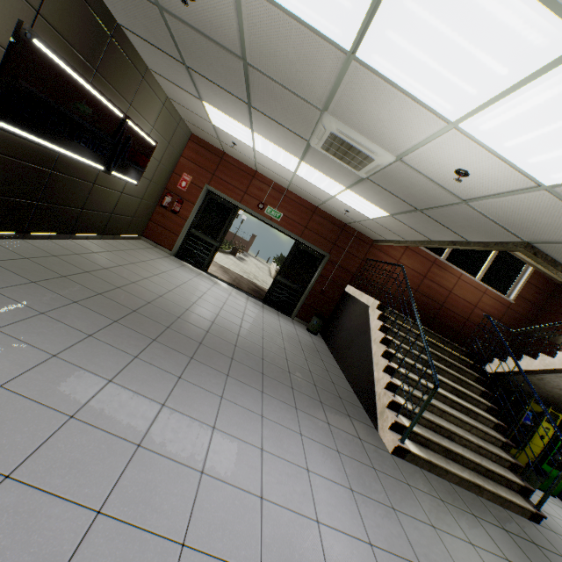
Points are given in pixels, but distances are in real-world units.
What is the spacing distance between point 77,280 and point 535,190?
5303mm

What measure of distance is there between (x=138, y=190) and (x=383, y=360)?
21.2ft

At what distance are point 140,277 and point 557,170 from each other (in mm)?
5692

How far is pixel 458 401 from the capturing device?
511 cm

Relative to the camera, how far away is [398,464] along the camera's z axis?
3693 millimetres

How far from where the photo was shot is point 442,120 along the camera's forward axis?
91.6 inches

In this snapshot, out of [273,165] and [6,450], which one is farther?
[273,165]

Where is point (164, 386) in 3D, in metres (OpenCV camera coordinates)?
(-1.14, 1.03, 2.75)

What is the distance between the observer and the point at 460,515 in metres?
3.36

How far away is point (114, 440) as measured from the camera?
1962 millimetres

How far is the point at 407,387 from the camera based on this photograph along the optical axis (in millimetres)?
4793

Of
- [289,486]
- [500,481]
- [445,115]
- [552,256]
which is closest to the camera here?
[445,115]

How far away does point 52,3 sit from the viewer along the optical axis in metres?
2.94

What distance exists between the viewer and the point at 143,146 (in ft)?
18.8

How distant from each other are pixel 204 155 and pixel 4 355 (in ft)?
22.9

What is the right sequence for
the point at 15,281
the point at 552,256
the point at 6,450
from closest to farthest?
the point at 6,450 → the point at 15,281 → the point at 552,256

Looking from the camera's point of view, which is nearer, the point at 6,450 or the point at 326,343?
the point at 6,450

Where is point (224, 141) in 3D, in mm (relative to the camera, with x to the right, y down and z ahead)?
(-1363, -3349, 6762)

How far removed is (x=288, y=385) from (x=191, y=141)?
698 cm

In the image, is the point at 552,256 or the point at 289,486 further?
the point at 552,256

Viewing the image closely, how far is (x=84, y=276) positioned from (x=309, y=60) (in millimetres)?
3951

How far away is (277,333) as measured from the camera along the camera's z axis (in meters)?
6.44

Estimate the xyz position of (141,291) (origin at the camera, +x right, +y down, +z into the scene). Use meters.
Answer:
(-2.30, 0.17, 4.64)
